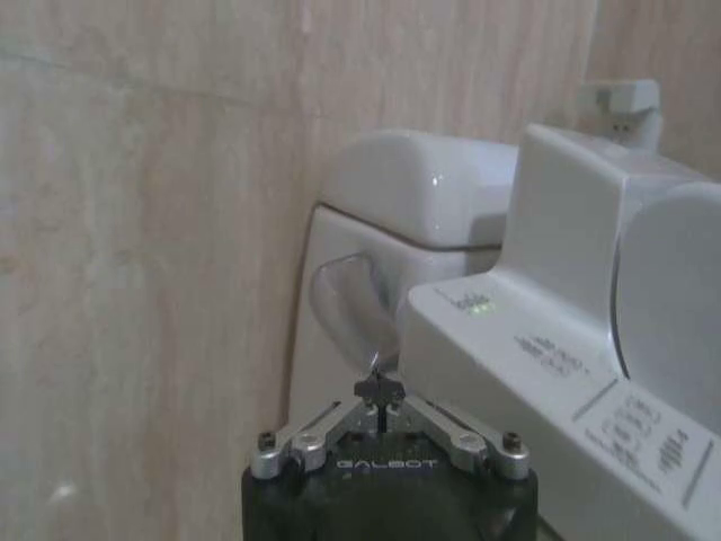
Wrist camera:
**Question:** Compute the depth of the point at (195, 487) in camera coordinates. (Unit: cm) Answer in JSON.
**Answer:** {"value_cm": 39.3}

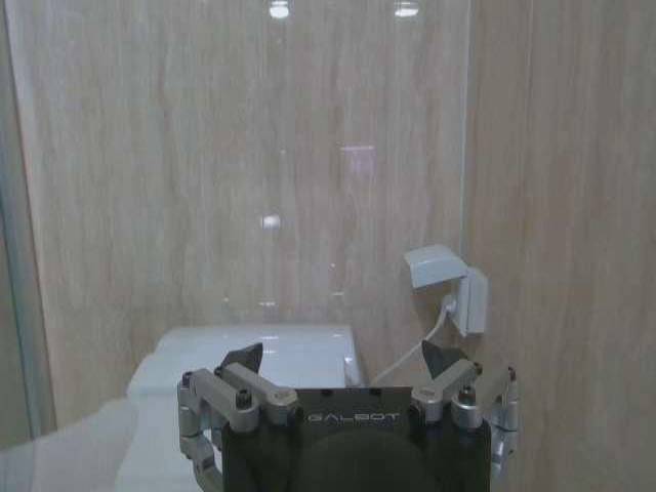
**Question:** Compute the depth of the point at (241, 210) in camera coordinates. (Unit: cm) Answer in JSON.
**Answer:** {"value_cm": 78.5}

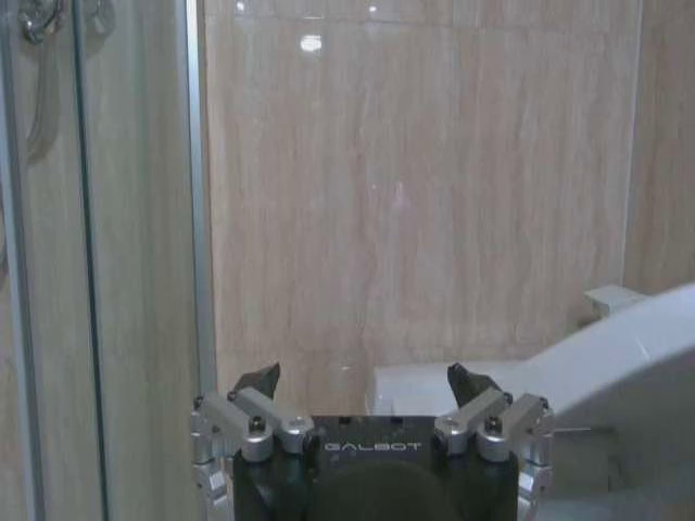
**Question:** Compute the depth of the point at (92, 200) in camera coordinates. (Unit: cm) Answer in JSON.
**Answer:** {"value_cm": 78.0}

